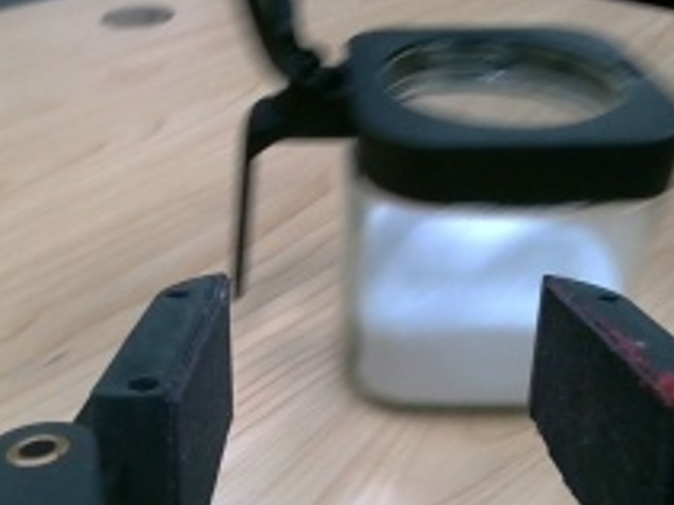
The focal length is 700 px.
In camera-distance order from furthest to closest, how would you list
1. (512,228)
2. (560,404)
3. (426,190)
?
(512,228) → (426,190) → (560,404)

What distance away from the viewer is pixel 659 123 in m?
0.148

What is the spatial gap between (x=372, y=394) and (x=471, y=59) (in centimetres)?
9.5

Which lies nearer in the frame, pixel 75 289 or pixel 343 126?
pixel 343 126

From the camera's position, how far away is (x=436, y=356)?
0.577 feet

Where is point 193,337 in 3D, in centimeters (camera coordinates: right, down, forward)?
(-1.7, 1.0, 7.9)

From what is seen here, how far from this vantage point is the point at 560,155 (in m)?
0.141

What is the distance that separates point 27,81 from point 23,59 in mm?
40

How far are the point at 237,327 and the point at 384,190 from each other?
3.41 inches

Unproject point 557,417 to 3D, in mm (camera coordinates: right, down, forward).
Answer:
(30, 22, 94)

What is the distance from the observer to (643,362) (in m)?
0.076

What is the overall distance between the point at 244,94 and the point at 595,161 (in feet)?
0.842

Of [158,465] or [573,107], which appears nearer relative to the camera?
[158,465]

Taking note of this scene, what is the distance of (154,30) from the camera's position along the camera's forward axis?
1.485 ft

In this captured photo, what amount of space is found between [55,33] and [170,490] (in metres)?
0.446

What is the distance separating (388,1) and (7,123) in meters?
0.283

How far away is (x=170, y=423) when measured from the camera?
0.066 meters

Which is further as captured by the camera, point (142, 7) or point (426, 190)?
point (142, 7)

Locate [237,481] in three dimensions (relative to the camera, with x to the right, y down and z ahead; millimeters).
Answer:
(-25, 57, 170)

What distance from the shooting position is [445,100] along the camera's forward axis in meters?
0.184

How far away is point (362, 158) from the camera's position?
0.152 metres

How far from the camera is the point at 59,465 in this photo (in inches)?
2.38

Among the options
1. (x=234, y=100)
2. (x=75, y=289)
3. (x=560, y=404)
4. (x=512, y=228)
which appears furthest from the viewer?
(x=234, y=100)
